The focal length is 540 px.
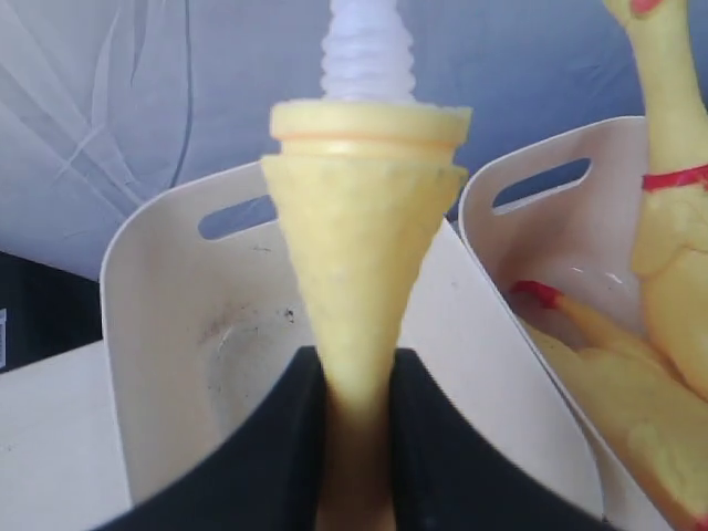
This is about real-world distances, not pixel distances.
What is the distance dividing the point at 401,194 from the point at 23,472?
14.94 inches

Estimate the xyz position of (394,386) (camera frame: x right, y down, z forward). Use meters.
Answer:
(0.008, 0.027, 0.100)

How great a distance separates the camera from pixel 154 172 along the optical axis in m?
0.504

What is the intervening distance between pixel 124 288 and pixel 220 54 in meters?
0.221

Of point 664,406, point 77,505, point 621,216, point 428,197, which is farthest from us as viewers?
point 621,216

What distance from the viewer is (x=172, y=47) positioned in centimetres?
40.8

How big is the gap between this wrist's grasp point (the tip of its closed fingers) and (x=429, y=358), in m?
0.260

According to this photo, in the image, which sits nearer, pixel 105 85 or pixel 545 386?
pixel 545 386

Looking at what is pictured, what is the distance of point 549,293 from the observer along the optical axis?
0.402 metres

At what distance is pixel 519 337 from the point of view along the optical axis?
251 mm

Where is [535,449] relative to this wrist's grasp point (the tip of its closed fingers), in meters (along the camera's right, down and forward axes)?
(0.082, 0.064, 0.132)

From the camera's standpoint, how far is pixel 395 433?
97mm

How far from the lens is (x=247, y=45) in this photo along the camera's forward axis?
428mm

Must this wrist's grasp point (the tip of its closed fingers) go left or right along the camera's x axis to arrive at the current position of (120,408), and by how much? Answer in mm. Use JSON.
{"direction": "left", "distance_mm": 103}

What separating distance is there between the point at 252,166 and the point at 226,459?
25.8cm

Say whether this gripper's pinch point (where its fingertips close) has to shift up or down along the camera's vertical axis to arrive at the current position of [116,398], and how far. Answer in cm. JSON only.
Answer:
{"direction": "down", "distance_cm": 3.7}

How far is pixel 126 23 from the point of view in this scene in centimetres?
38.4

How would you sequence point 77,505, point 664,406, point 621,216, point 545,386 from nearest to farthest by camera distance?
1. point 545,386
2. point 664,406
3. point 77,505
4. point 621,216

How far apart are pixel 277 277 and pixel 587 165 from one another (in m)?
0.239

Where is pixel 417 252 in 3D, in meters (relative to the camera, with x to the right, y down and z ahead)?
(0.012, 0.002, 0.099)

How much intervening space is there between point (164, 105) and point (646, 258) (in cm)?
36.6

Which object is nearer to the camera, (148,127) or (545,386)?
(545,386)

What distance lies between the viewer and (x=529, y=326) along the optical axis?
313 mm

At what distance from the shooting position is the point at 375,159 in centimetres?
8.8

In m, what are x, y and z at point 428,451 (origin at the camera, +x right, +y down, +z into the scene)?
(0.011, 0.030, 0.077)

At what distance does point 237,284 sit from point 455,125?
1.041 feet

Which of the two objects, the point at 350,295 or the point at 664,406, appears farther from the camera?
the point at 664,406
